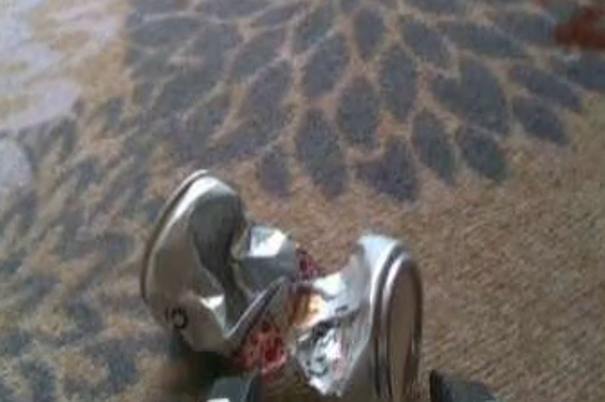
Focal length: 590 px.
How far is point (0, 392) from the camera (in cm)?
25.4
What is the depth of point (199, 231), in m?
0.23
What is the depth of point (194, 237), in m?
0.23
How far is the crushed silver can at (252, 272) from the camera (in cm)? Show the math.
True size ≈ 10.7 cm
Opposite edges: (158, 221), (418, 362)
Size in the image = √((418 - 158)² + (362 - 221)²) = 296 px
Depth = focal length · true size / size in the image = 590 · 10.7 / 296 = 21.3 cm
